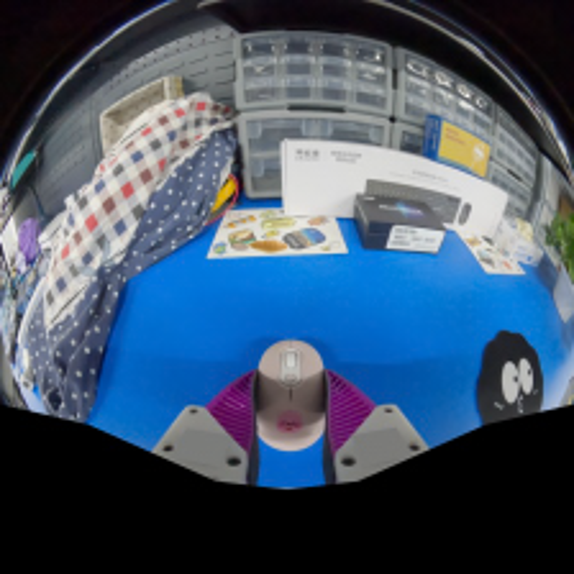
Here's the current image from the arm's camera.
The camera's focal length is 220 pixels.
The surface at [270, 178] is 57 mm above the work surface.
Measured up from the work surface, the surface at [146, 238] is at 47 mm.
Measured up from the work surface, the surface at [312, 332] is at 0 mm.
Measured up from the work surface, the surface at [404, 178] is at 97 mm.
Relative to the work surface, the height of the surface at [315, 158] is 116 mm.
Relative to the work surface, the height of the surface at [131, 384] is 0 mm.
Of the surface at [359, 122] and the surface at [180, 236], the surface at [180, 236] is lower.
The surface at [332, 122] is 176 mm above the work surface.
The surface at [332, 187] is 64 mm above the work surface.
